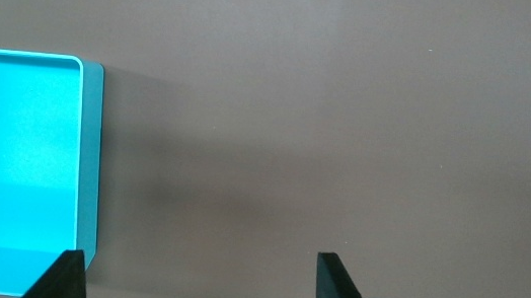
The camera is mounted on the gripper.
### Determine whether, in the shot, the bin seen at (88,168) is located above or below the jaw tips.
Above

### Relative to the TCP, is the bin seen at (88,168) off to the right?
No

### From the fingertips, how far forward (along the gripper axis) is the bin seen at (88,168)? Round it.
37 cm

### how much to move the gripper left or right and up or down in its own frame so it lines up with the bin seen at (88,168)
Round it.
Left by 18 cm, then down by 5 cm

